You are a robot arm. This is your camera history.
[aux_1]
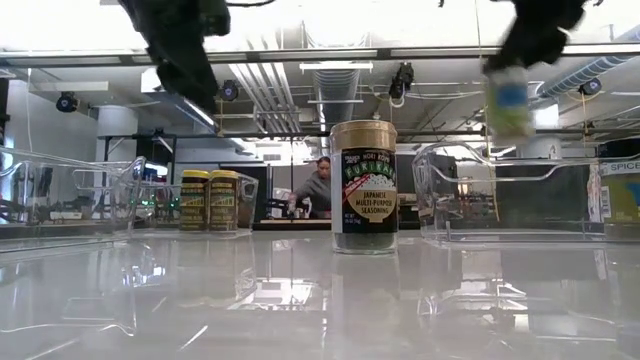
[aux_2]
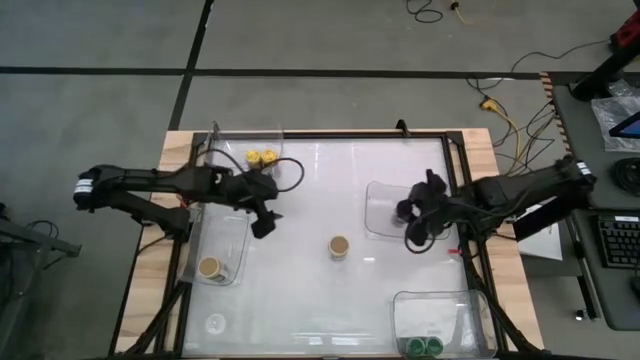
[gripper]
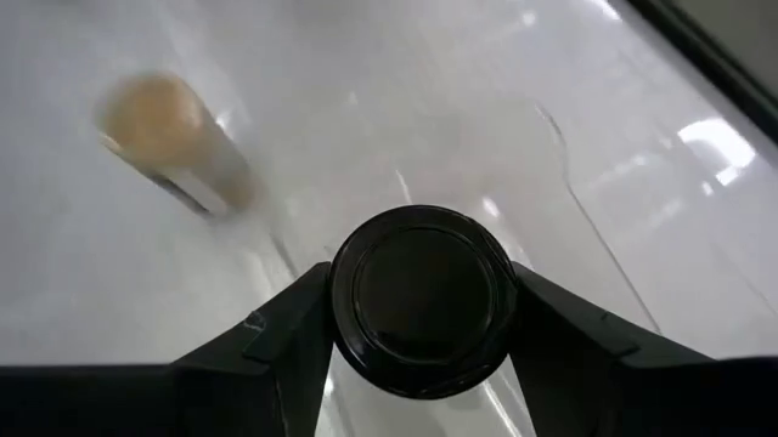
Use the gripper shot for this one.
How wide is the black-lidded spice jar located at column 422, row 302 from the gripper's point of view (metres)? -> About 0.042 meters
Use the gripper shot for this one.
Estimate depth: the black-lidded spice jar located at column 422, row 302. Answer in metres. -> About 0.088 meters
